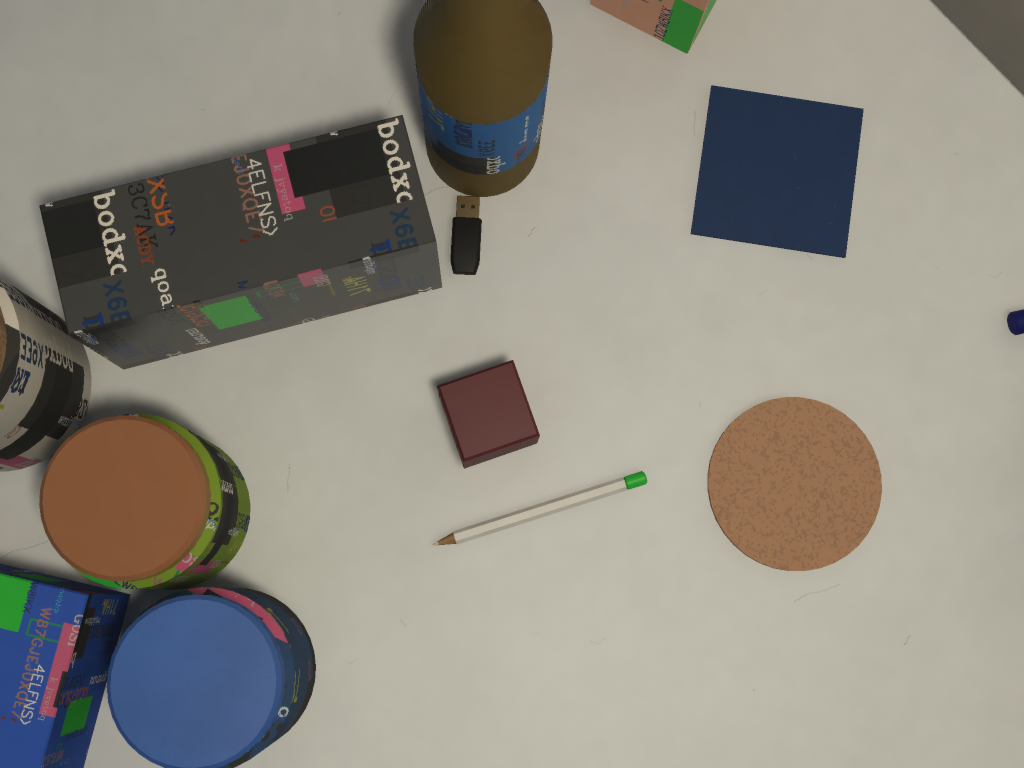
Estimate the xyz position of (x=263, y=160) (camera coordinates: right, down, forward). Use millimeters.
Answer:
(-112, -101, 636)

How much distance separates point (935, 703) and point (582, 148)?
1.101 feet

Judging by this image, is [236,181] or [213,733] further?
[236,181]

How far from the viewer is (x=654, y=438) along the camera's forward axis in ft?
2.363

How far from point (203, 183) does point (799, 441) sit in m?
0.321

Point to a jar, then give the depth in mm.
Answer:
[143,504], 604 mm

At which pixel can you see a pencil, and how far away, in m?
(544,509), 0.707 m

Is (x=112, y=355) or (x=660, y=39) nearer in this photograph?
(x=112, y=355)

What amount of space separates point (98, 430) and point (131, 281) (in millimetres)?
69

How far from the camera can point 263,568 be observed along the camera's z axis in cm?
70.6

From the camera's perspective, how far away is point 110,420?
60.9 cm

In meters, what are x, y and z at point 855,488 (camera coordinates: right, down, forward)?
(0.174, 0.053, 0.715)

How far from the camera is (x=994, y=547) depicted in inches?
28.18

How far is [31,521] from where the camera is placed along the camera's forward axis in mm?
707

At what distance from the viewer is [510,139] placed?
0.652m

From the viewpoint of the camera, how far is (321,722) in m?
0.696

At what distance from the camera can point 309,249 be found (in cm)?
63.0

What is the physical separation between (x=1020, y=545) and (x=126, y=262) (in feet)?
1.511

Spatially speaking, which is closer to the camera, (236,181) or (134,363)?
(236,181)
